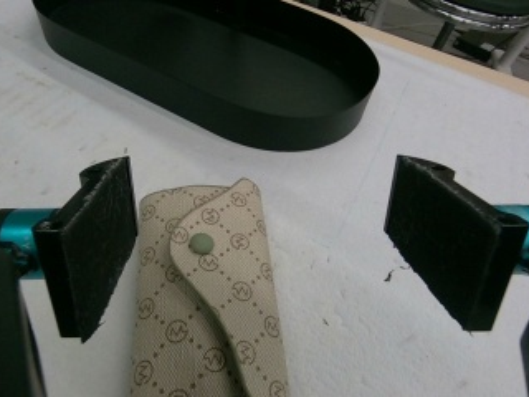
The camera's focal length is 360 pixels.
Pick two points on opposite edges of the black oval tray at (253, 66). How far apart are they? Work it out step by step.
Real size: about 20.7 cm
Edge pixels: (101, 75), (377, 75)
Apparent size = 377 - 101 = 276 px
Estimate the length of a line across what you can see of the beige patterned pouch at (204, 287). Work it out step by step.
Real size: about 5.7 cm
Edge pixels: (139, 287), (273, 287)
Apparent size = 273 - 139 = 134 px
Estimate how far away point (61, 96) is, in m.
0.256
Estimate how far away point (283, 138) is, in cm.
23.2
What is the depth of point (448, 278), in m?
0.084
